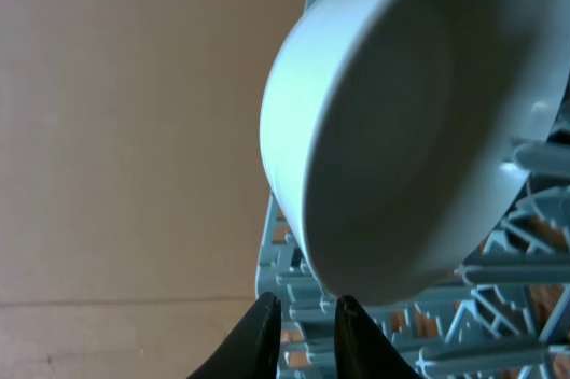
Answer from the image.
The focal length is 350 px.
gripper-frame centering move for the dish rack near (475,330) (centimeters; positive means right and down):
[11, 11]
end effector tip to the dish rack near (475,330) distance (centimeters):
18
